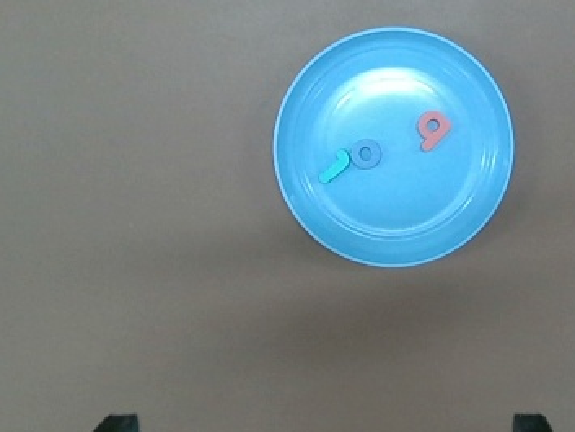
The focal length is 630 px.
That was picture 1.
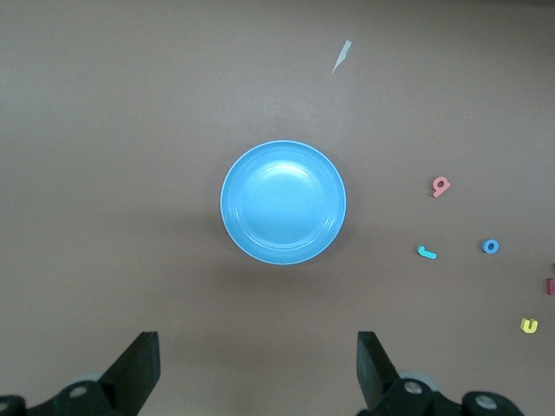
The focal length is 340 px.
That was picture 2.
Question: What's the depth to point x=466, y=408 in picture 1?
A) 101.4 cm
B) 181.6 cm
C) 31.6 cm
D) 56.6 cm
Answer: D) 56.6 cm

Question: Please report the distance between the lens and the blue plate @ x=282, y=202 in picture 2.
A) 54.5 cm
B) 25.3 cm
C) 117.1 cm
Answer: A) 54.5 cm

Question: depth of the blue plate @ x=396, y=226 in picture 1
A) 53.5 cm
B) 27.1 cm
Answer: A) 53.5 cm

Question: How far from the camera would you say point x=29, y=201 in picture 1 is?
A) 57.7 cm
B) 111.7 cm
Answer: A) 57.7 cm

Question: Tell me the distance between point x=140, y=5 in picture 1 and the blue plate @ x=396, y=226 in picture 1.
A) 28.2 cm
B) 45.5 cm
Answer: A) 28.2 cm

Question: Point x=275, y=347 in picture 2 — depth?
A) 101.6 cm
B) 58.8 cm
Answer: B) 58.8 cm

